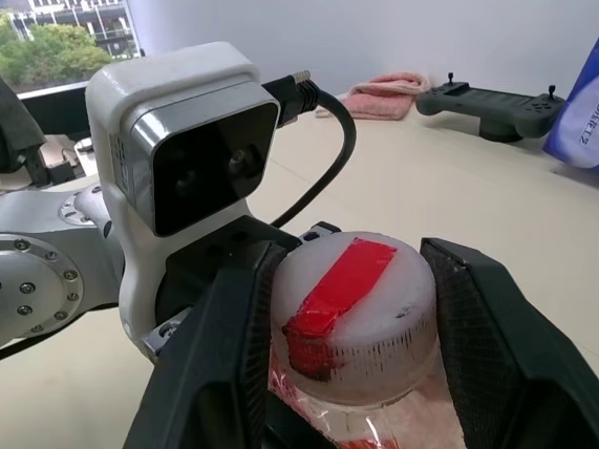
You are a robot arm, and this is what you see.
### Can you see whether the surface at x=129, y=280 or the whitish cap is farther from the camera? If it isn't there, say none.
The surface at x=129, y=280

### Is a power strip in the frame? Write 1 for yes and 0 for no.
0

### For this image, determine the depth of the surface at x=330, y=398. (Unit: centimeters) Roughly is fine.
~9 cm

